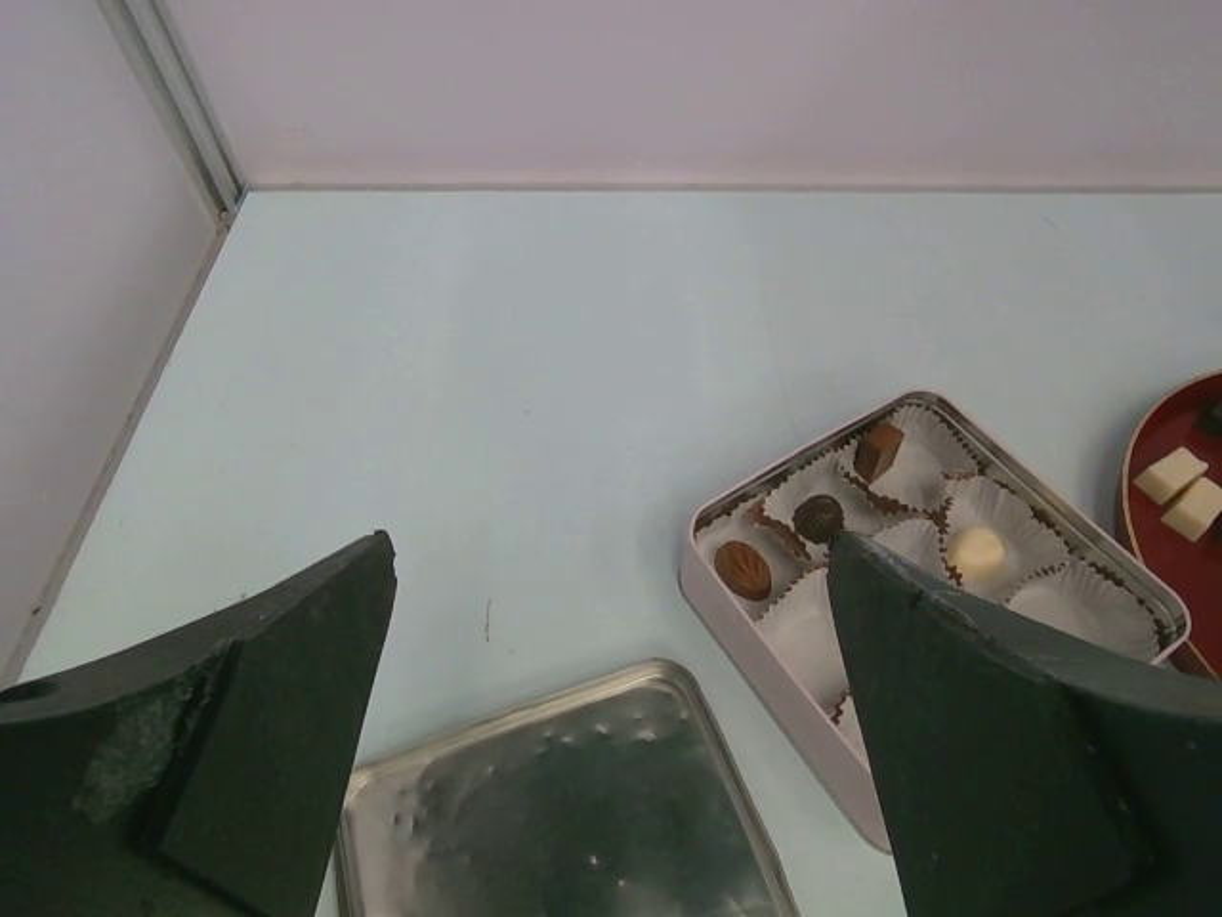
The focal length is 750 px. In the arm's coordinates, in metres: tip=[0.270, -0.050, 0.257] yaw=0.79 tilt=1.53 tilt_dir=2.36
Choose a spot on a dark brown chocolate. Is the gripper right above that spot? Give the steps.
Dark brown chocolate: pixel (821, 516)
Going straight down, the gripper lands at: (617, 818)
Offset right in the image ≈ 0.115 m
Offset up in the image ≈ 0.152 m
Image right, in the arm's axes = (cos(yaw), sin(yaw)) = (cos(0.79), sin(0.79)) = (0.704, 0.710)
Image up, in the arm's axes = (-sin(yaw), cos(yaw)) = (-0.710, 0.704)
Move = offset right × image right + offset up × image up = 0.115 × (0.704, 0.710) + 0.152 × (-0.710, 0.704) = (-0.027, 0.189) m
Target = tip + move = (0.270, -0.050) + (-0.027, 0.189) = (0.243, 0.139) m
Length of the move = √((-0.027)² + 0.189²) = 0.191 m
Lined up (within 0.02 m)? 0.191 ≥ 0.02, so no
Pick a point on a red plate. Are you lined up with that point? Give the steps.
Red plate: pixel (1190, 568)
Going straight down, the gripper lands at: (617, 818)
Offset right in the image ≈ 0.324 m
Offset up in the image ≈ 0.129 m
Image right, in the arm's axes = (cos(yaw), sin(yaw)) = (cos(0.79), sin(0.79)) = (0.704, 0.710)
Image up, in the arm's axes = (-sin(yaw), cos(yaw)) = (-0.710, 0.704)
Move = offset right × image right + offset up × image up = 0.324 × (0.704, 0.710) + 0.129 × (-0.710, 0.704) = (0.137, 0.321) m
Target = tip + move = (0.270, -0.050) + (0.137, 0.321) = (0.407, 0.271) m
Length of the move = √(0.137² + 0.321²) = 0.349 m
Lined up (within 0.02 m)? 0.349 ≥ 0.02, so no
